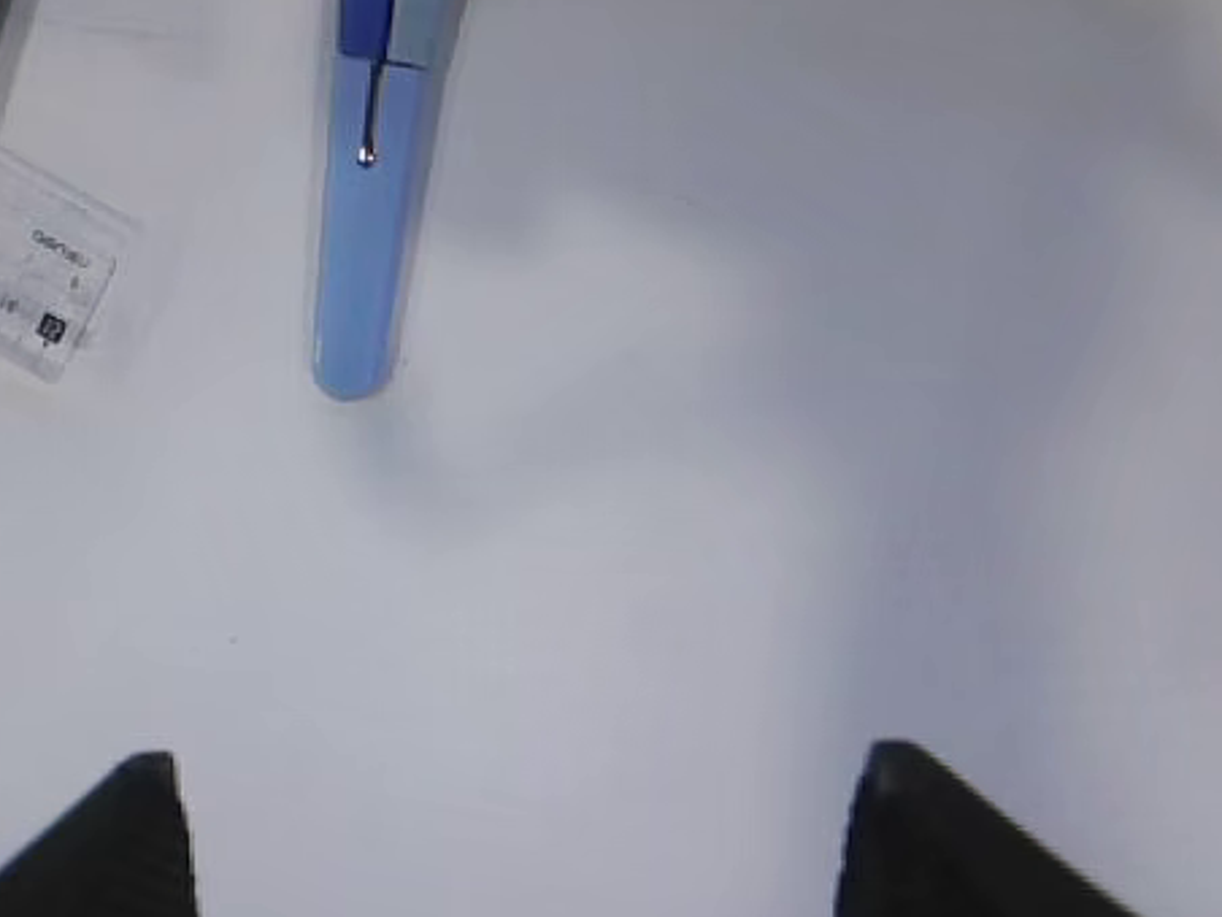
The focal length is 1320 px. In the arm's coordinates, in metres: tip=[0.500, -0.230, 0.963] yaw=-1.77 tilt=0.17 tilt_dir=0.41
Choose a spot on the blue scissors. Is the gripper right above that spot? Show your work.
Blue scissors: pixel (379, 128)
Where the gripper would land: (574, 403)
Offset right in the image: about -0.040 m
Offset up in the image: about 0.056 m
Image right, in the arm's axes = (cos(yaw), sin(yaw)) = (cos(-1.77), sin(-1.77)) = (-0.198, -0.980)
Image up, in the arm's axes = (-sin(yaw), cos(yaw)) = (0.980, -0.198)
Move = offset right * image right + offset up * image up = -0.040 * (-0.198, -0.980) + 0.056 * (0.980, -0.198) = (0.063, 0.028) m
Goal = tip + move = (0.500, -0.230) + (0.063, 0.028) = (0.563, -0.202) m
Distance to move = sqrt(0.063^2 + 0.028^2) = 0.069 m
Lined up (within 0.02 m)? 0.069 >= 0.02, so no
